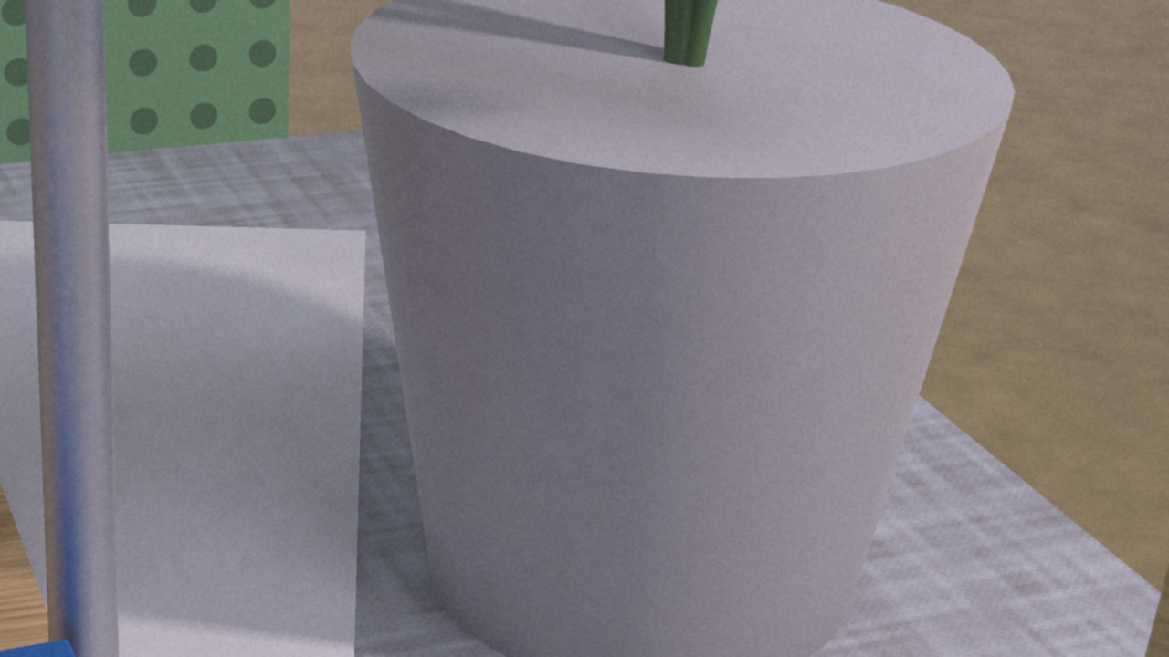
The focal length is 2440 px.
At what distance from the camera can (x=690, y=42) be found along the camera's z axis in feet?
1.373

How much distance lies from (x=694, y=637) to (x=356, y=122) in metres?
2.753

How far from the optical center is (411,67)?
16.19 inches

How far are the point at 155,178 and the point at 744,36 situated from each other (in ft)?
0.807

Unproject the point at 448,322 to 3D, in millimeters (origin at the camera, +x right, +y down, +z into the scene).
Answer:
(-23, -1, 407)

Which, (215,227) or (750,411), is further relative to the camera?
(215,227)

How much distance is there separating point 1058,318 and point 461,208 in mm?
2371

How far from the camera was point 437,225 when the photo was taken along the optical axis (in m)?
0.397

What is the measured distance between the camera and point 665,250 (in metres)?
0.380

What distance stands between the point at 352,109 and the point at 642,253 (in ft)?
9.302

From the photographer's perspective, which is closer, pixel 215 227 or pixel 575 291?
pixel 575 291

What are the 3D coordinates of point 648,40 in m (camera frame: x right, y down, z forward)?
(0.011, -0.051, 0.433)

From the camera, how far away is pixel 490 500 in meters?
0.420

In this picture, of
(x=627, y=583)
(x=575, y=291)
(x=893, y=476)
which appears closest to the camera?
(x=575, y=291)

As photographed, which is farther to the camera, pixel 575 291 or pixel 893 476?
pixel 893 476

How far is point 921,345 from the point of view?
418 mm

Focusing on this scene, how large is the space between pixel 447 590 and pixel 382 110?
9.6cm

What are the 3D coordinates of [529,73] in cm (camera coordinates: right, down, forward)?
(-0.9, -4.3, 41.2)

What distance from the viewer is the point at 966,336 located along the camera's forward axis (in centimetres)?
264.1

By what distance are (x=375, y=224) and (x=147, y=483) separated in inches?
5.91

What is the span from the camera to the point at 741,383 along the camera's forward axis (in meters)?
0.395

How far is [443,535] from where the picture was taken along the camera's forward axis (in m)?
0.439

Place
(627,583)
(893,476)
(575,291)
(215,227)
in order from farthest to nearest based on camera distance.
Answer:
(215,227), (893,476), (627,583), (575,291)
